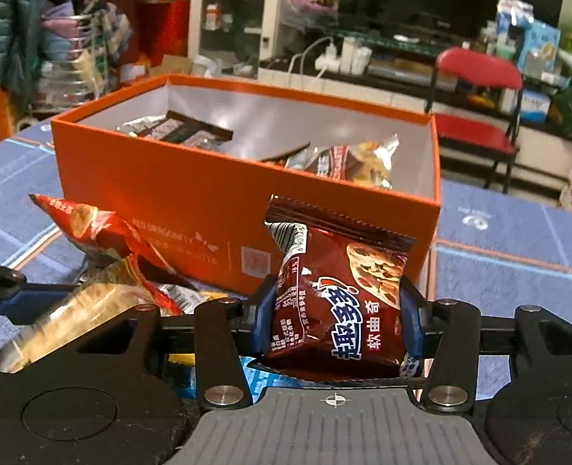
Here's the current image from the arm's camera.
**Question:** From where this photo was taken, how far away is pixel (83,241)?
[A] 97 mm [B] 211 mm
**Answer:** [B] 211 mm

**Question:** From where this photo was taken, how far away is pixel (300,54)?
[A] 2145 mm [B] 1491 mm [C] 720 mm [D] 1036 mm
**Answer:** [B] 1491 mm

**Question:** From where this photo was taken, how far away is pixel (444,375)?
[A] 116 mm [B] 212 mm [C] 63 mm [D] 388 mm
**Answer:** [C] 63 mm

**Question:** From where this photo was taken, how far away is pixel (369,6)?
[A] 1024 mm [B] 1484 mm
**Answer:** [B] 1484 mm

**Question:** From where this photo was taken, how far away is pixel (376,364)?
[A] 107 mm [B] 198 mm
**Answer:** [A] 107 mm

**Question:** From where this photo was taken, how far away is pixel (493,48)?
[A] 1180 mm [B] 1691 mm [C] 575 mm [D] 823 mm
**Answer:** [A] 1180 mm

